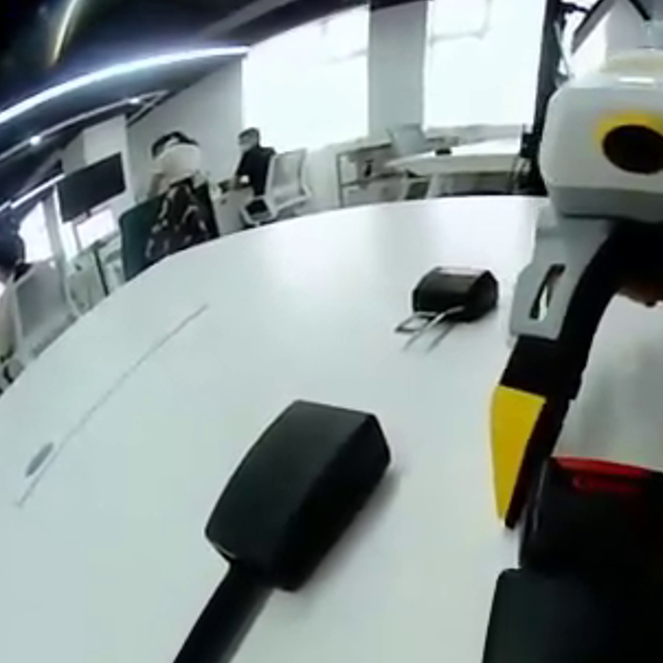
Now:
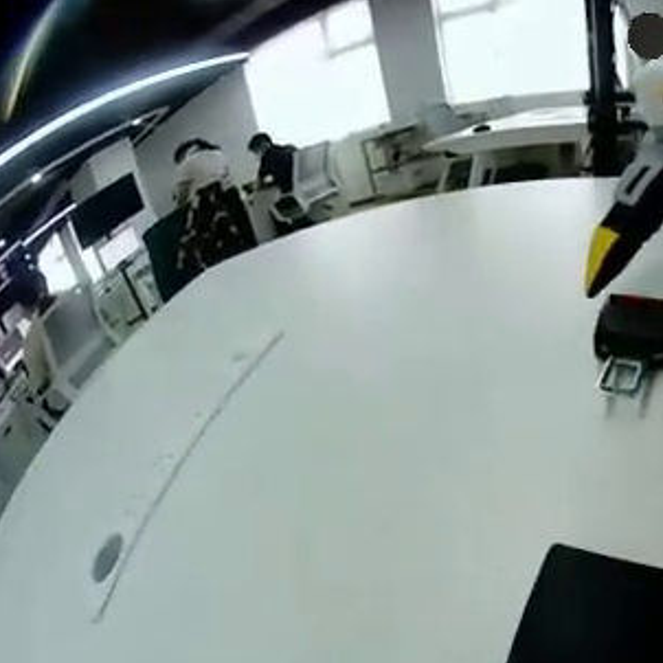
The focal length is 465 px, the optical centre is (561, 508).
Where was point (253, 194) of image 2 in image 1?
[227, 193]
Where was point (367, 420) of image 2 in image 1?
[240, 356]
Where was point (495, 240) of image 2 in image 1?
[391, 239]
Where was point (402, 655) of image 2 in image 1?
[202, 491]
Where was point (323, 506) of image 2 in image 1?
[192, 408]
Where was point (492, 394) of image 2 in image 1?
[329, 338]
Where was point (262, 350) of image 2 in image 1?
[189, 315]
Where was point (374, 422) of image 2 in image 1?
[244, 357]
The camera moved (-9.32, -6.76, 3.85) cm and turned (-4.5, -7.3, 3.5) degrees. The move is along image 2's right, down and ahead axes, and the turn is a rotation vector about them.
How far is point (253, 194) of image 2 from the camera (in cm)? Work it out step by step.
Match in image 1: (227, 193)
Lens distortion: too large to triangulate
Depth by eye ≈ 257.1 cm
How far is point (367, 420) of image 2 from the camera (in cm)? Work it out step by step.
Match in image 1: (240, 356)
Lens distortion: too large to triangulate
Depth by eye ≈ 24.5 cm
